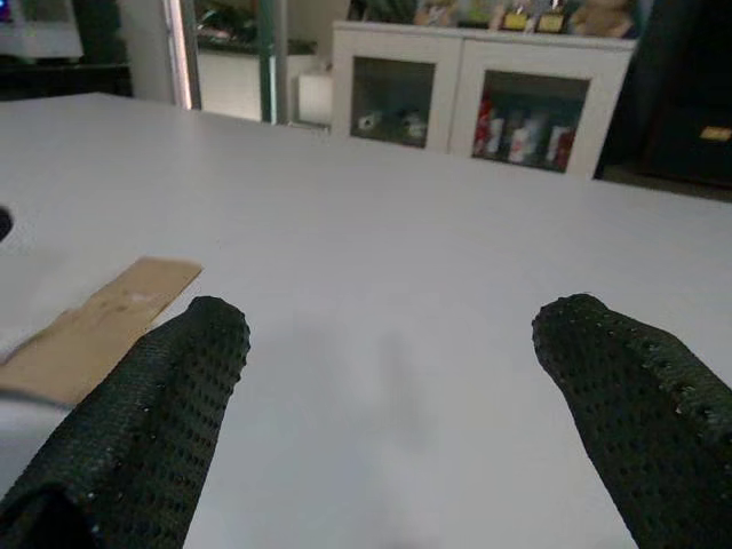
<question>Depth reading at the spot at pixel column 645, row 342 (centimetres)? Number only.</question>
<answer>7.5</answer>
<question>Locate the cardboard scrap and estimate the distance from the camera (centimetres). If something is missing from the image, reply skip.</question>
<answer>column 98, row 325, 28.1 cm</answer>
